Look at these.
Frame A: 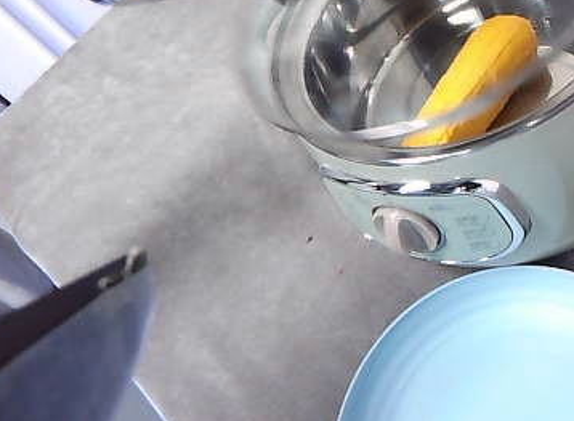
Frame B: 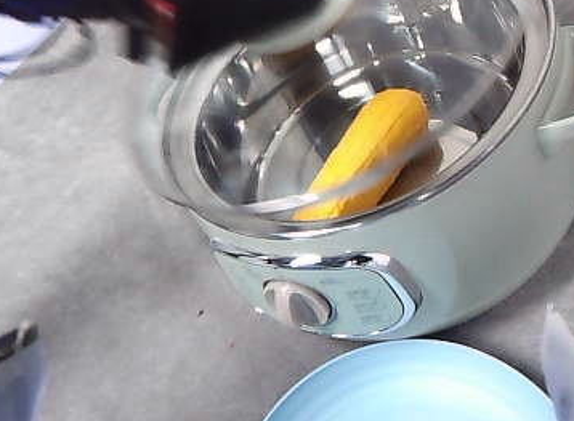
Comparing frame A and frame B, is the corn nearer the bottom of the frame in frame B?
Yes.
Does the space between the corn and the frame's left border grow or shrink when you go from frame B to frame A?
Grow.
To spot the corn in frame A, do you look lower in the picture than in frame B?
No.
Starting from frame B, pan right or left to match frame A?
Left.
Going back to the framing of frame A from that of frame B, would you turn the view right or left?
Left.
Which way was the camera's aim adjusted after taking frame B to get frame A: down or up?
Down.
